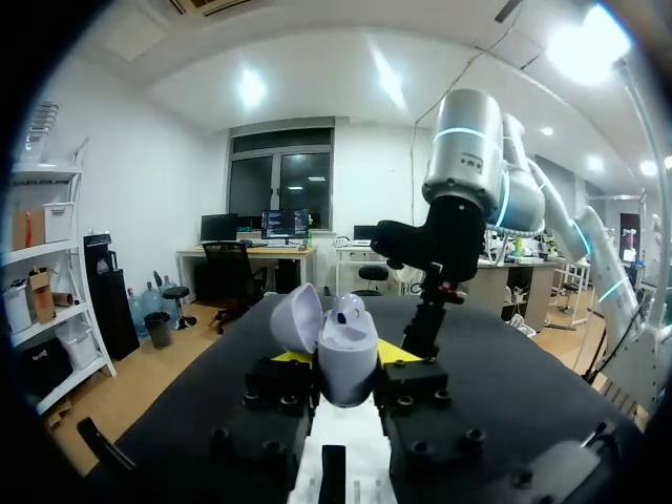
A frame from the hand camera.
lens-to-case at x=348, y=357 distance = 0.3 ft
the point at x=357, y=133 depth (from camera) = 8.5 ft
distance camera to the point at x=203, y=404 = 0.7 ft
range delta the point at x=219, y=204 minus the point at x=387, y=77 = 4.2 ft
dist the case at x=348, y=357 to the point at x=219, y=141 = 12.1 ft
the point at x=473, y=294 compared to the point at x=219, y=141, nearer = the point at x=473, y=294
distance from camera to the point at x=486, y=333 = 1.3 ft
